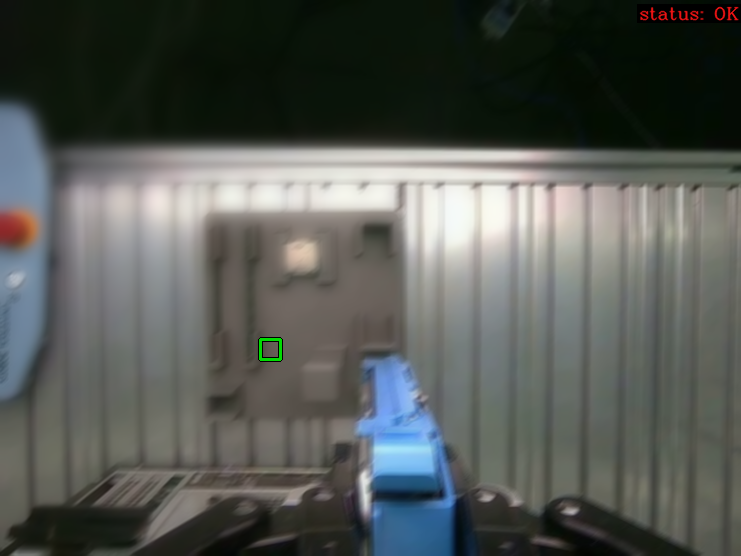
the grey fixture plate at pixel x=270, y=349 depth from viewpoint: 18.7 inches
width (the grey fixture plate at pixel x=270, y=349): 7.9 inches
